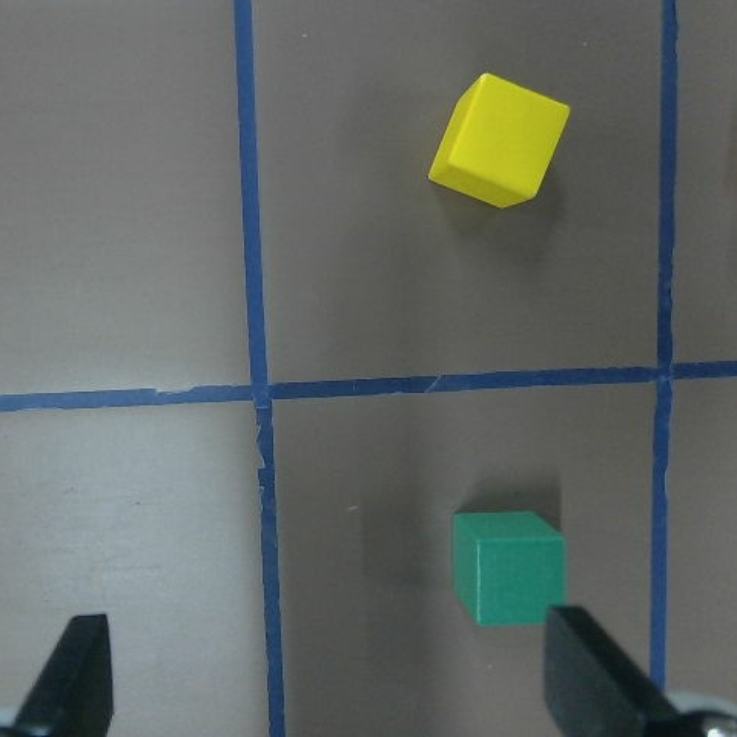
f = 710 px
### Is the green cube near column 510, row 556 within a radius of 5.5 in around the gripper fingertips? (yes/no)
No

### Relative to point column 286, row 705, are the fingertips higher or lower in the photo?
Higher

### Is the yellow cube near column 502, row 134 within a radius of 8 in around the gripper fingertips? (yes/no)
No

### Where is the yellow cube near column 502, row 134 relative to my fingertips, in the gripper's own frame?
4.2 in right, 6.1 in up, 8.5 in forward

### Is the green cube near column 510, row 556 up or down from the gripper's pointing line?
Down

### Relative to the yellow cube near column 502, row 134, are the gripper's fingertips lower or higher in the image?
Lower

